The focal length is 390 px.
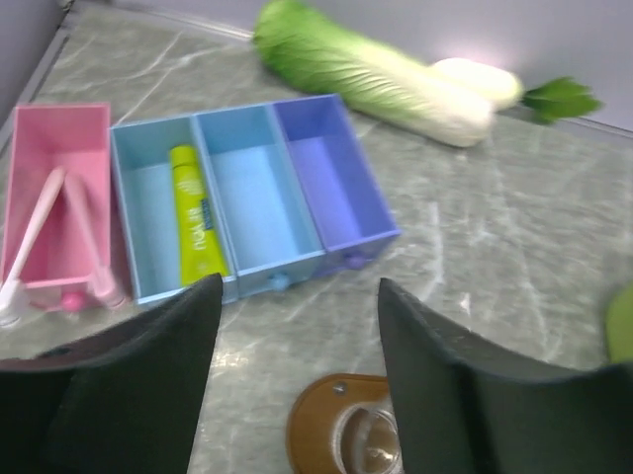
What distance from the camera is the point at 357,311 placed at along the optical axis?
1.294ft

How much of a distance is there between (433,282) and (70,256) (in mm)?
364

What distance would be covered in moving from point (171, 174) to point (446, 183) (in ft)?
1.050

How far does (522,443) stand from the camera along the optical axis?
52mm

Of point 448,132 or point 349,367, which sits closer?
point 349,367

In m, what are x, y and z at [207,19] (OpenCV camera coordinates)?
(-0.143, -0.291, 0.506)

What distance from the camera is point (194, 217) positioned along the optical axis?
1.205 feet

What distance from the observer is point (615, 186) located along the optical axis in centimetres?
53.6

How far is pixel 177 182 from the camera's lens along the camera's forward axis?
1.237 feet

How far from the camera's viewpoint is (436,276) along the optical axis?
1.403 ft

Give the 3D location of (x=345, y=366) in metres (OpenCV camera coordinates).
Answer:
(0.029, 0.122, 0.371)

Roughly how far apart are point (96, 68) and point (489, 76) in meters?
0.495

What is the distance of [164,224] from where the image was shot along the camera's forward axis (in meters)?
0.384

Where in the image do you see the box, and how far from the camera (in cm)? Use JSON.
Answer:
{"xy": [297, 183], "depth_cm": 35.2}

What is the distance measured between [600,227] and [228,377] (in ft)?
1.632

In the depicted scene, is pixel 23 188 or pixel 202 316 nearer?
pixel 202 316

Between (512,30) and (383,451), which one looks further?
(512,30)

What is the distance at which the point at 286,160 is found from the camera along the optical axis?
37.2 centimetres
